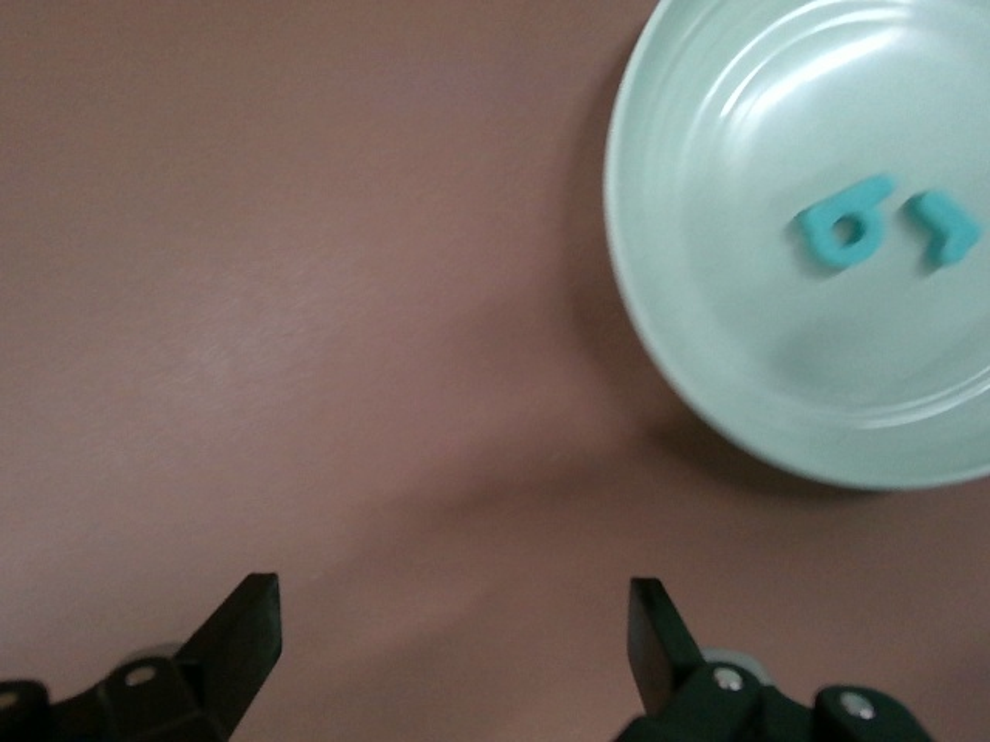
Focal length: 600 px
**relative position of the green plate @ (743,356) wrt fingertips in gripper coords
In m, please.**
right by 0.098, up by 0.060 and forward by 0.054

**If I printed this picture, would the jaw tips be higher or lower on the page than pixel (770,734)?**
higher

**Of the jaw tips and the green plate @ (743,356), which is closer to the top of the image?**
the green plate @ (743,356)

